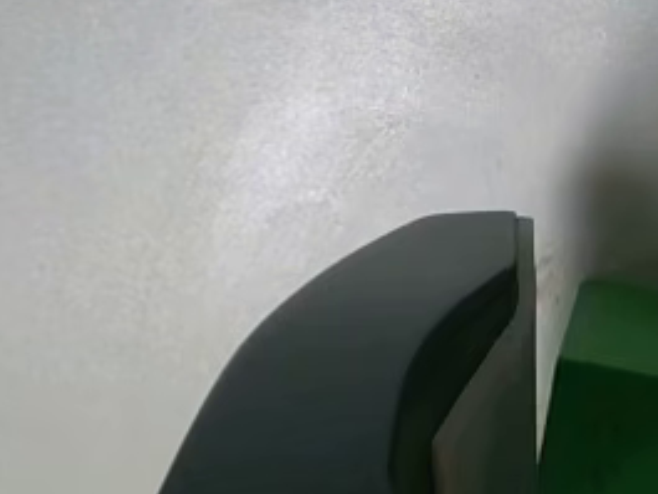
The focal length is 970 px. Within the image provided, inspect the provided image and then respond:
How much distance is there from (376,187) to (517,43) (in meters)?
0.038

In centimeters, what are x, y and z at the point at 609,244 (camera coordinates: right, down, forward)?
(5.2, -0.1, 17.6)

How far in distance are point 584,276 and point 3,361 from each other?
130 mm

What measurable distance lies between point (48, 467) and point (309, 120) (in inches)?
4.15

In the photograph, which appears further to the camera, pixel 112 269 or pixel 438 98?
pixel 112 269

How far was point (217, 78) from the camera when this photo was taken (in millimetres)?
193

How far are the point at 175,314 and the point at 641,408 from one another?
104mm

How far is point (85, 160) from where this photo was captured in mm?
207

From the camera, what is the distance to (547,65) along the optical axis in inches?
6.76

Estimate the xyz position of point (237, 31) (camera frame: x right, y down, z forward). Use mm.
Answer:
(-16, -39, 189)

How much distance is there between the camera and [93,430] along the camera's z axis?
225 mm

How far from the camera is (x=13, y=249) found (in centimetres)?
21.8

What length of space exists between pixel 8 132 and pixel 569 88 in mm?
113

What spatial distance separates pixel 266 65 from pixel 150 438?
0.087m

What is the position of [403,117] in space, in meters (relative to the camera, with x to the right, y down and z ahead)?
(0.014, -0.024, 0.183)

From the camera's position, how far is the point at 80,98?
20.3 cm

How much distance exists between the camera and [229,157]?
196mm

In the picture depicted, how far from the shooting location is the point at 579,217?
0.177 m

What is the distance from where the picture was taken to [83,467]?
0.752ft
